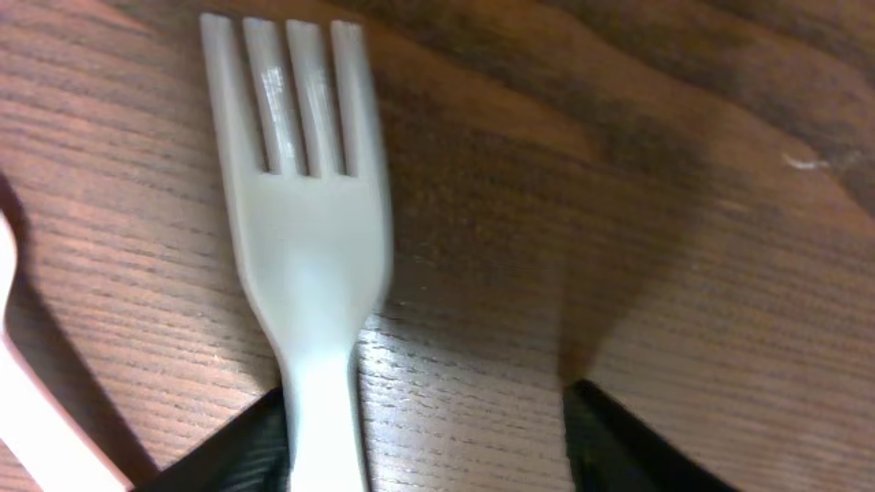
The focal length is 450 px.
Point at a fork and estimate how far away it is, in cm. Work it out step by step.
Pixel: (311, 219)
Opposite edges: (236, 259), (390, 236)
Span in pixels = √((390 − 236)² + (259 − 236)²) = 156 px
Real span ≈ 2.8 cm
Depth = focal length × real span / span in pixels = 450 × 2.8 / 156 = 8.1 cm
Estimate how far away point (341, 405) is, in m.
0.095
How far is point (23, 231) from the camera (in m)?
0.081
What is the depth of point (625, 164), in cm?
7.8
